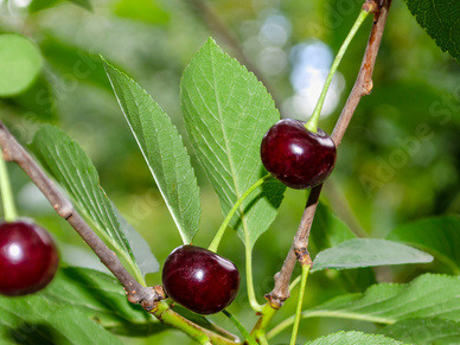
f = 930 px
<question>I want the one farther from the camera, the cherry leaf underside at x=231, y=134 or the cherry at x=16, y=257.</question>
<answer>the cherry leaf underside</answer>
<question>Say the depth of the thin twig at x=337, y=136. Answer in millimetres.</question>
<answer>about 243 millimetres</answer>
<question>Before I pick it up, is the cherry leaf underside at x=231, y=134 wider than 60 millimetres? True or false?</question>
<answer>false</answer>
